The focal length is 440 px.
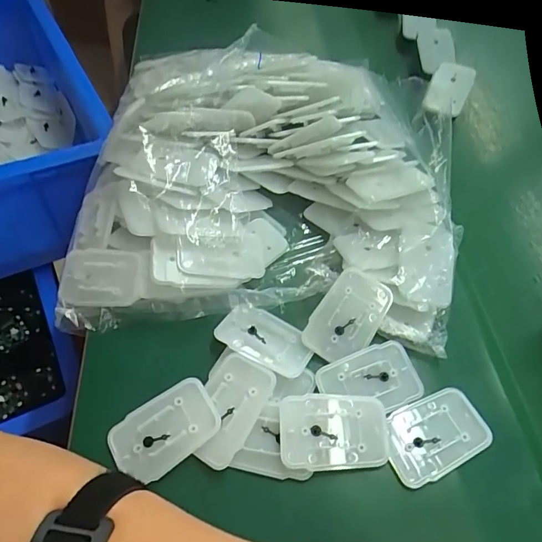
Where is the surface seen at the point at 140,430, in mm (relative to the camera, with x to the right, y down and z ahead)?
(-83, 102, 281)

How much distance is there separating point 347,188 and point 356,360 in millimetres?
149

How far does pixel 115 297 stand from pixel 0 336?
0.235 meters

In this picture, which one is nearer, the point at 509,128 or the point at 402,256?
the point at 402,256

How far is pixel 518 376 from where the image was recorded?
31.7 cm

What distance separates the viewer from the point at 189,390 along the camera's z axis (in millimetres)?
290

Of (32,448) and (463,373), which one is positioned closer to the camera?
(32,448)

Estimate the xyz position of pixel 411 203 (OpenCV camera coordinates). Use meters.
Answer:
(0.112, -0.054, 0.352)

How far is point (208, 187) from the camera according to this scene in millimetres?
349

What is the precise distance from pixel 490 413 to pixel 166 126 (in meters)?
0.325

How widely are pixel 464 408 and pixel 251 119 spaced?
0.897 feet

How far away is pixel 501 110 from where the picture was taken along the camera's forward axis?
0.497 m

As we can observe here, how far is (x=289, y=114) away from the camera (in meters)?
0.381

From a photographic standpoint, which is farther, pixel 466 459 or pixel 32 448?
pixel 466 459

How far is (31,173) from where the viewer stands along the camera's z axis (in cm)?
39.2

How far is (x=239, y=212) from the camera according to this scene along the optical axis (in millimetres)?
352

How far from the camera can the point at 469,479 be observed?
0.898 ft

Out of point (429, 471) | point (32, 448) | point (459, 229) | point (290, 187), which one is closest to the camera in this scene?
point (32, 448)

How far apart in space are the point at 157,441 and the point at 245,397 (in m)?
0.061

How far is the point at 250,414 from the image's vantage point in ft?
0.932

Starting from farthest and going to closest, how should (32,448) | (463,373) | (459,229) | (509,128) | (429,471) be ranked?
(509,128), (459,229), (463,373), (429,471), (32,448)

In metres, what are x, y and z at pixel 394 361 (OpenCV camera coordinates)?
(0.087, 0.063, 0.310)

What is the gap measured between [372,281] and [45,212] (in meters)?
0.325
